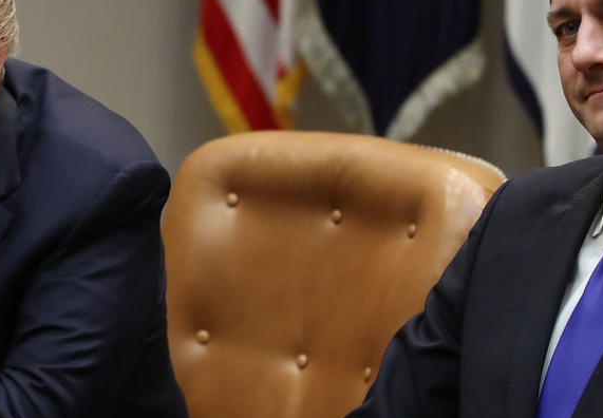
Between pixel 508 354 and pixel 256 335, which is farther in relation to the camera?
pixel 256 335

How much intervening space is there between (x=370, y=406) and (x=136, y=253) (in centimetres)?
39

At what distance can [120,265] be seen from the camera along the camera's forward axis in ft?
7.09

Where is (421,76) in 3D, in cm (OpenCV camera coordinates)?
(31, -34, 411)

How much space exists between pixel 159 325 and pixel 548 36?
5.92 feet

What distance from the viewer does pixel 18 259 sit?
2125 mm

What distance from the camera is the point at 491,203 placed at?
7.00 ft

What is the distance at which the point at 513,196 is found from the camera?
83.0 inches

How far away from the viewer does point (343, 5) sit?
4277 millimetres

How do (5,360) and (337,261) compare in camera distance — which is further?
(337,261)

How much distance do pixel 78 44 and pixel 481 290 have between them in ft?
9.10

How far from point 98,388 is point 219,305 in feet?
2.24

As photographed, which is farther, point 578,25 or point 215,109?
point 215,109

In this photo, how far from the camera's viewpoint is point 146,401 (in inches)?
89.9

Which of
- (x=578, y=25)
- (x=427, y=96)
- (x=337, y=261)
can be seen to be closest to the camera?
(x=578, y=25)

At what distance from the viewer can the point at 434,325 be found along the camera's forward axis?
6.90ft

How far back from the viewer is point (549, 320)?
1945 millimetres

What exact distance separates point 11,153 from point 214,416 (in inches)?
29.3

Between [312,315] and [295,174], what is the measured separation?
9.6 inches

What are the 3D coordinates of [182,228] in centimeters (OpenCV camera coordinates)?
(-21, 3, 279)

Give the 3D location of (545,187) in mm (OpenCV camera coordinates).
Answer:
(317, -28, 2086)

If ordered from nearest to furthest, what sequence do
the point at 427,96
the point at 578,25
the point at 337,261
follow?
the point at 578,25 < the point at 337,261 < the point at 427,96

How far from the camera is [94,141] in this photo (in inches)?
88.3
